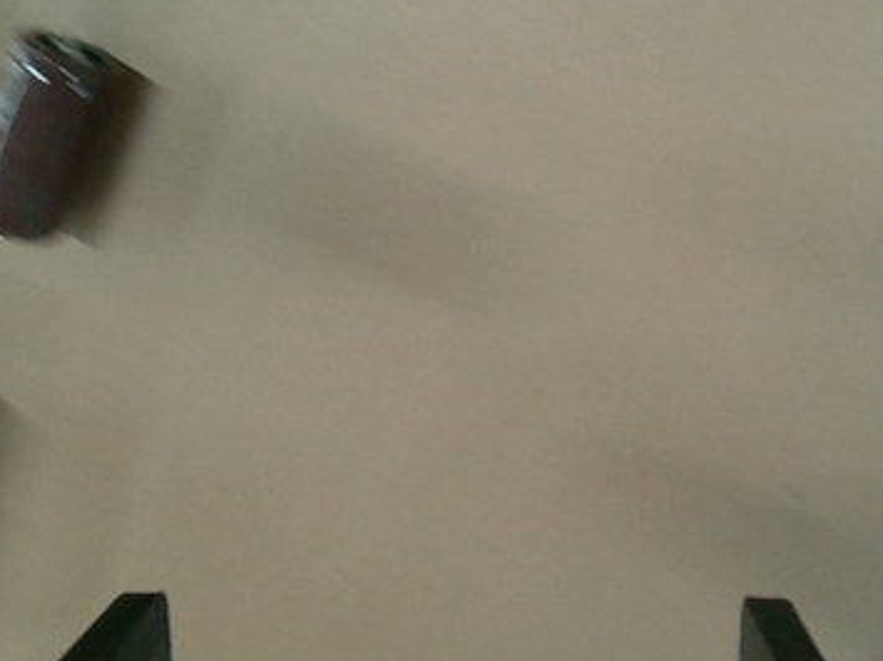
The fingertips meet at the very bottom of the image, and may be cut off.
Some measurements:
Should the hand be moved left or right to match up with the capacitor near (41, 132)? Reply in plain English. For alignment with the capacitor near (41, 132), the direction of travel is left.
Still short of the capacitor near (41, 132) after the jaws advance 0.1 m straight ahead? Yes.
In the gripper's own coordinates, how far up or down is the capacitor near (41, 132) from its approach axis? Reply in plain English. The up/down move of the end effector in its own frame that lines it up with the capacitor near (41, 132) is 0.097 m up.
